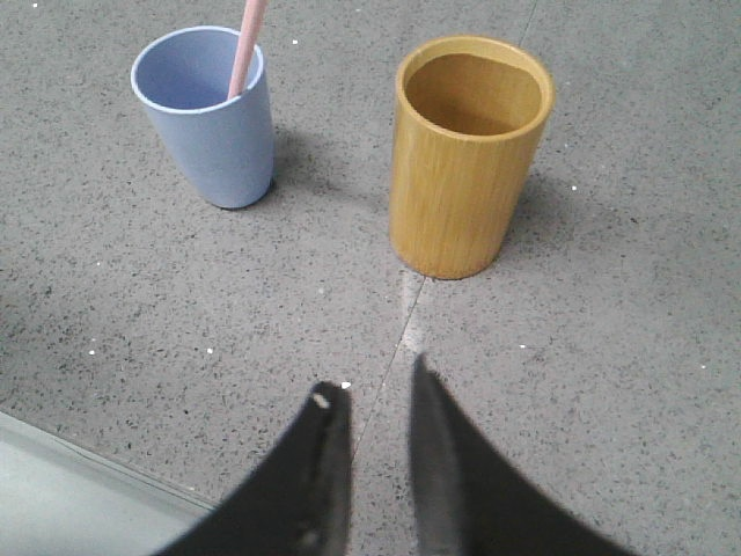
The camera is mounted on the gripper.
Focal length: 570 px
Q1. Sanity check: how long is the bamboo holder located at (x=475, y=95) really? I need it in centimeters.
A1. 14.7 cm

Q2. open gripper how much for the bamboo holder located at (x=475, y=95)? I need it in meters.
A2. 0.076 m

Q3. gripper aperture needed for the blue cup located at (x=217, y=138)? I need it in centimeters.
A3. 7.1 cm

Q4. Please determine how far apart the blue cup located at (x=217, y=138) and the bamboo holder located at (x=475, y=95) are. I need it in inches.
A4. 6.1 in

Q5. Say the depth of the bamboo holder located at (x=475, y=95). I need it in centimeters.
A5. 33.9 cm

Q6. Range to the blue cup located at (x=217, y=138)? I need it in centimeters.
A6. 34.2 cm

